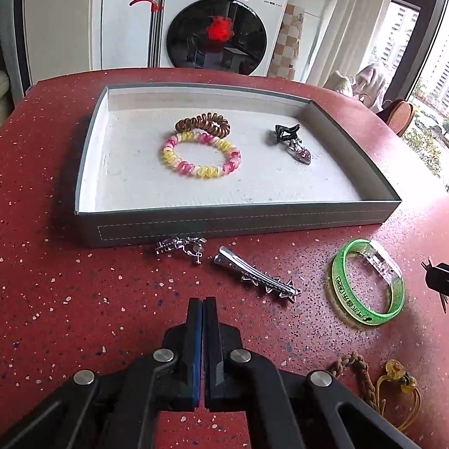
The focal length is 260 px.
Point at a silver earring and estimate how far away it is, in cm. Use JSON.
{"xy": [180, 245], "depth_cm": 16.6}
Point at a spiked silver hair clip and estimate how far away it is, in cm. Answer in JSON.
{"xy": [256, 277], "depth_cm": 16.3}
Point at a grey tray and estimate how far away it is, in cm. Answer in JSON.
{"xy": [225, 227], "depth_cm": 17.5}
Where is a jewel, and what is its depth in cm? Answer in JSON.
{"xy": [289, 138], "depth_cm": 26.7}
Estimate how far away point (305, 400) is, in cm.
6.2
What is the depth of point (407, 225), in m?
0.238
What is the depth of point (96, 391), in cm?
6.1
